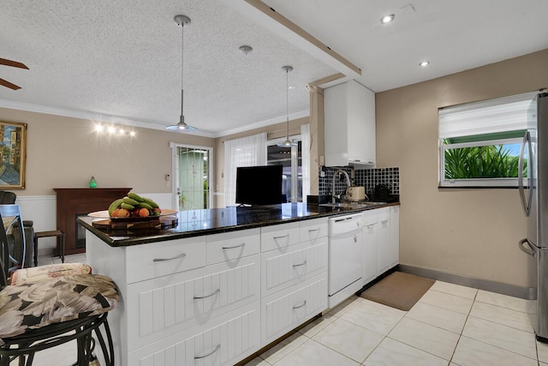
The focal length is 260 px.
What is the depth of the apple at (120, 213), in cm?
136.3
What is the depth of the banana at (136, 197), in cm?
147.1
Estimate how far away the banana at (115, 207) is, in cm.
143.8
